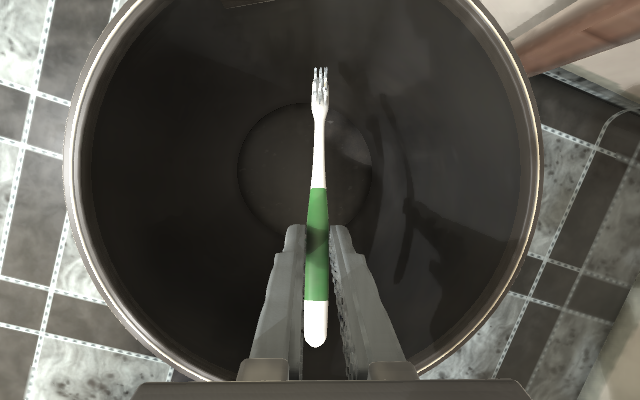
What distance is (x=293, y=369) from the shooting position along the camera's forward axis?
0.07 m

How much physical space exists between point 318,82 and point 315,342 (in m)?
0.18

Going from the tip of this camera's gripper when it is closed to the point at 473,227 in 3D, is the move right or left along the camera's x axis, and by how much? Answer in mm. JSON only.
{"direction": "right", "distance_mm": 112}

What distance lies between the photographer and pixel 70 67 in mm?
423

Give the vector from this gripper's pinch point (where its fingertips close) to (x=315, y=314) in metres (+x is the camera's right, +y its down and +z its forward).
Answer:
(-0.001, 0.042, -0.018)

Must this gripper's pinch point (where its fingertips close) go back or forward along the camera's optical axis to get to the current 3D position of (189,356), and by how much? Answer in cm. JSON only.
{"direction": "back", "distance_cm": 2.2}

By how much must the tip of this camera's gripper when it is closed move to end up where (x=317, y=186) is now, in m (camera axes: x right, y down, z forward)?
(0.000, -0.033, 0.006)

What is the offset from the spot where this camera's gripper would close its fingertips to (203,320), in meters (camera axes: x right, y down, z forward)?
(-0.077, 0.058, 0.009)

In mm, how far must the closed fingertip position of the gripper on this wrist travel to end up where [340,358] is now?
87

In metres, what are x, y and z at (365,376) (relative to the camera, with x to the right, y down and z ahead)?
(0.012, 0.047, 0.070)

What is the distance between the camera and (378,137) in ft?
1.23

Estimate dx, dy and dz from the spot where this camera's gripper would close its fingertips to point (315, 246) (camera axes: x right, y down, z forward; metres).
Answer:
(-0.001, 0.005, -0.008)

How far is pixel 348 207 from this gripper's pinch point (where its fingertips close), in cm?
30.1

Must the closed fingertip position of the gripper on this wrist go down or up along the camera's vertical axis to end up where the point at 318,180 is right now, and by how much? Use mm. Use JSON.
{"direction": "up", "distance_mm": 37}

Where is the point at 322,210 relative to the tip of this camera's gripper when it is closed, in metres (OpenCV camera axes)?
(0.003, -0.017, 0.000)

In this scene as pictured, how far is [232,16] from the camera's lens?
158 millimetres

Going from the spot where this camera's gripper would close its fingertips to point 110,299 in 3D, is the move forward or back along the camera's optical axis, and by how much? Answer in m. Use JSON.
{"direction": "back", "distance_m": 0.034}

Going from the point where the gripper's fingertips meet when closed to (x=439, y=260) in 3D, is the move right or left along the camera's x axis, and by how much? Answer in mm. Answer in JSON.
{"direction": "right", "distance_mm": 97}
